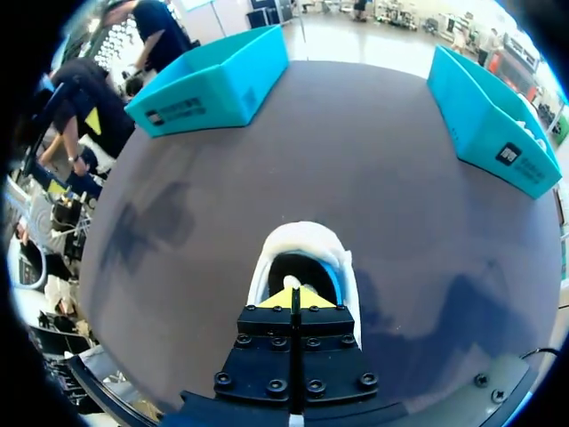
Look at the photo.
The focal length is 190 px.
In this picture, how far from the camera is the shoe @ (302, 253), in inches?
Around 4.3 inches.
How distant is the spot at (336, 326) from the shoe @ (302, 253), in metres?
Approximately 0.048 metres.
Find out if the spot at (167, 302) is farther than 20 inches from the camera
No
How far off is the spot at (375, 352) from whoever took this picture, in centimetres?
16.9 centimetres, roughly.
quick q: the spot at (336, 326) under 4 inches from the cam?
Yes
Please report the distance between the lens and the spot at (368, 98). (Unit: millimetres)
The depth is 312 millimetres.
